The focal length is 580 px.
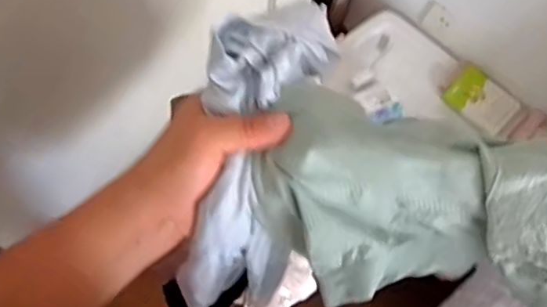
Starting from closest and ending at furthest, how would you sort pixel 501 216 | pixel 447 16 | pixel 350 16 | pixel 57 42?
pixel 501 216 < pixel 57 42 < pixel 447 16 < pixel 350 16

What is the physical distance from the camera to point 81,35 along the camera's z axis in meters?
1.00

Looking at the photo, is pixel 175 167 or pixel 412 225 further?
pixel 412 225

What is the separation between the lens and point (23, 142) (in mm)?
1011

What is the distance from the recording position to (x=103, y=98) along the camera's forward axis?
1077mm

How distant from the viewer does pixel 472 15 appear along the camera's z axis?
4.152ft

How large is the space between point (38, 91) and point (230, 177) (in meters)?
0.75

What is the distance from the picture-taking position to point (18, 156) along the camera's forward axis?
1015mm

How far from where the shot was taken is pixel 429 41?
4.618 ft

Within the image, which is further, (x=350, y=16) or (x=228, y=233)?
(x=350, y=16)

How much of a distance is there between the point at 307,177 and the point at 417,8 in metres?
1.10

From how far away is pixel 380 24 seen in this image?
140.0 centimetres

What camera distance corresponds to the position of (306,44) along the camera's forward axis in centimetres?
36.7

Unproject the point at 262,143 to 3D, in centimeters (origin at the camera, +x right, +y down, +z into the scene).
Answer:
(-0.7, -0.6, 35.3)

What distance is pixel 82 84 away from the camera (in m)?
1.04

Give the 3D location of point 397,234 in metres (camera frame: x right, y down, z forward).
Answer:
(0.083, 0.054, 0.388)

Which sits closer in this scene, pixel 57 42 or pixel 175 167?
pixel 175 167

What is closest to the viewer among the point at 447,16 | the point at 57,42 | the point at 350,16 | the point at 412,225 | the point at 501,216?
the point at 501,216

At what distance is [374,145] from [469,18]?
40.75 inches

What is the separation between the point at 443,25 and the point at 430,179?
1.05 m

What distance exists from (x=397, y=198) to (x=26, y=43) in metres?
0.77

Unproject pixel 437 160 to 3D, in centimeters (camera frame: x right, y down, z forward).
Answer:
(9.9, 0.4, 35.0)

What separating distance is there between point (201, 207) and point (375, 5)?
3.994 feet
